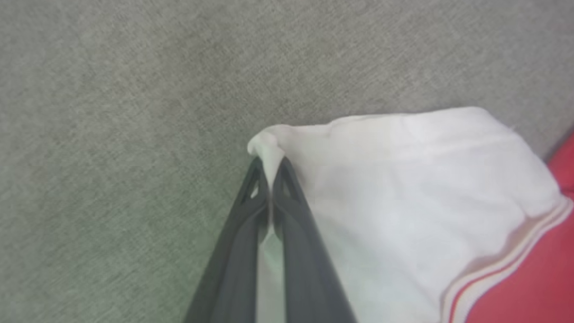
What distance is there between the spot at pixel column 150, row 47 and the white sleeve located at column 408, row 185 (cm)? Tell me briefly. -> Roughly 12.2 centimetres.
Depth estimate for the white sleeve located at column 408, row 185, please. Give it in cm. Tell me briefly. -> 11.0 centimetres.
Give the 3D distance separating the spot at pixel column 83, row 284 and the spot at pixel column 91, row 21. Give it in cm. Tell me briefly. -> Roughly 11.1 centimetres in a straight line.
